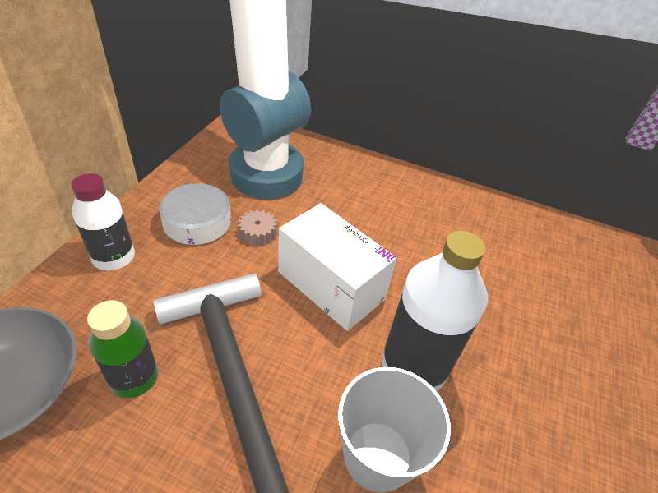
**Question:** Give me the depth of the gear at <257, 228>. [cm] Digits only.
**Answer:** 58.2

**Question:** Estimate the real-world distance between the bottle at <101, 223> and the gear at <257, 228>. [cm] Digits only.
**Answer:** 17.5

**Question:** What's the depth of the bottle at <101, 223> in this frame? [cm] Digits only.
**Answer:** 49.1

**Question:** Looking at this photo, what's the depth of the hammer at <232, 370>? [cm] Digits only.
**Answer:** 43.9

**Question:** How much is the distance from the hammer at <232, 370> to the cup at <391, 428>? [cm] Digits only.
**Answer:** 15.8

